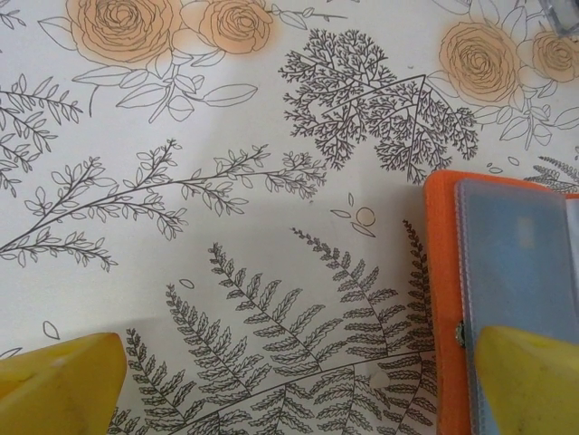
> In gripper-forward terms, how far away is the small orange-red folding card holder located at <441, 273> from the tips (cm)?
Looks like 2.2cm.
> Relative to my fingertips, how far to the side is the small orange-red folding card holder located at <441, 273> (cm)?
4.4cm right.
